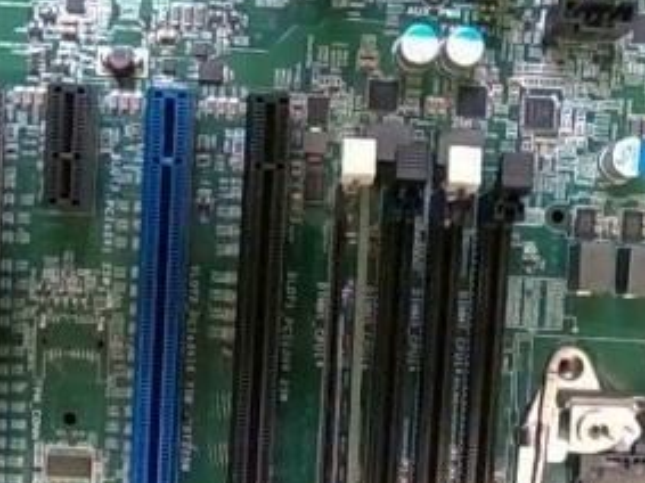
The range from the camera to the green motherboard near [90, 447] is 18.8cm.
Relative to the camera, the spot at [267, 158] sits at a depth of 18.7cm.
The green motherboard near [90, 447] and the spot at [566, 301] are 10.8cm apart.
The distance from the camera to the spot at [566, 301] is 19.7cm.
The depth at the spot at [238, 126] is 19.5cm.
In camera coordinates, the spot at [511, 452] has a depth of 19.4cm.
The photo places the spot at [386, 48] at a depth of 19.7cm.
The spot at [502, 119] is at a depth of 19.8cm.
